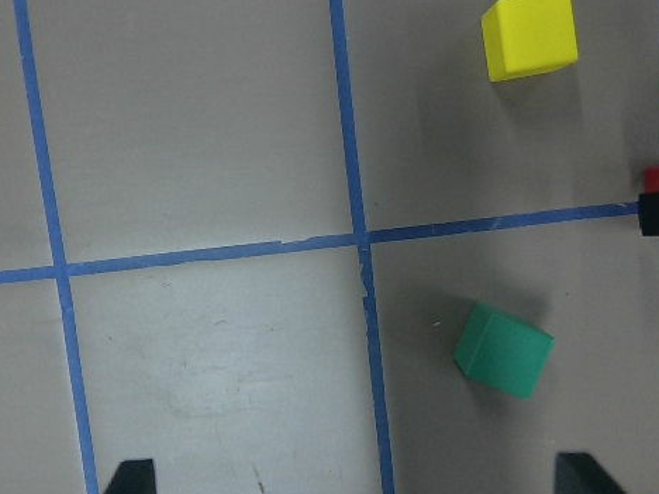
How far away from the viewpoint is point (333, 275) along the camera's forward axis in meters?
0.51

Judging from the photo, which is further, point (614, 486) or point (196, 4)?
point (196, 4)

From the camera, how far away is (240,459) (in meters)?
0.53

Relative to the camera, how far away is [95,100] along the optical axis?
493mm

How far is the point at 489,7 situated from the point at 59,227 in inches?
14.54

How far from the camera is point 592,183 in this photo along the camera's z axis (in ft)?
1.67

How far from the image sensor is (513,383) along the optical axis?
472 mm

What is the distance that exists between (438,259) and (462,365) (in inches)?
3.25

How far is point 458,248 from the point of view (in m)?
0.51

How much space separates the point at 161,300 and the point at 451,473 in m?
0.27

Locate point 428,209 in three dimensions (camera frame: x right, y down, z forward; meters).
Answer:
(0.076, -0.029, 0.508)

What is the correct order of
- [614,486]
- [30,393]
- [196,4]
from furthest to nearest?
[30,393] > [196,4] > [614,486]

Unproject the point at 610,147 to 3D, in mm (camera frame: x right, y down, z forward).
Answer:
(213, -76, 505)

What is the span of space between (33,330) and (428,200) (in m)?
0.33

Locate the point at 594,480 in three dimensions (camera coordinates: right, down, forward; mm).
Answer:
(52, 46, 132)

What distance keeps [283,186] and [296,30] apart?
4.66 inches

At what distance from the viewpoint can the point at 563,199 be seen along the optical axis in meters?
0.51

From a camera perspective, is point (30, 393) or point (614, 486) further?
point (30, 393)

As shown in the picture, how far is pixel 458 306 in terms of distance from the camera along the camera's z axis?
0.52m

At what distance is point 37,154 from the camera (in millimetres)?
497

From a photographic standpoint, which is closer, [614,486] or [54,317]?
[614,486]

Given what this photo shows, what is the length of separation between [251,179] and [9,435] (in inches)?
11.33

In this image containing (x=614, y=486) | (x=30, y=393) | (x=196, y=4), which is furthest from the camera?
(x=30, y=393)
